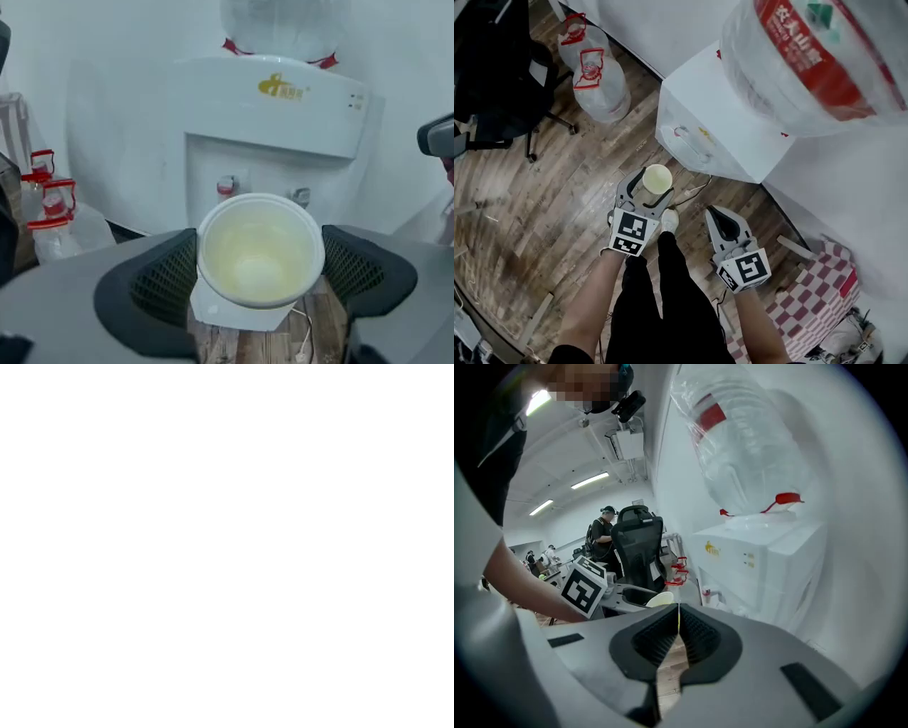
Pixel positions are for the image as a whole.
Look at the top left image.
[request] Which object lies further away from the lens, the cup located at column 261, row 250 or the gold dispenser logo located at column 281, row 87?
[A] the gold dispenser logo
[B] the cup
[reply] A
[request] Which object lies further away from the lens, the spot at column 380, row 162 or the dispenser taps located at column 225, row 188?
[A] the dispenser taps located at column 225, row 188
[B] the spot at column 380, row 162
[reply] B
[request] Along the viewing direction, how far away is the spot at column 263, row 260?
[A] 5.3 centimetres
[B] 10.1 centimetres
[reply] B
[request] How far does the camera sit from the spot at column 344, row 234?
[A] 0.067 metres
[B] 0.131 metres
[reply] A
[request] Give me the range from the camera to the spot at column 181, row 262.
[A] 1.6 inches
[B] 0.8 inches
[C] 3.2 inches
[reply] C
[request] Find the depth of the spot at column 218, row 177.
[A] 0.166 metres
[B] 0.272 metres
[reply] B
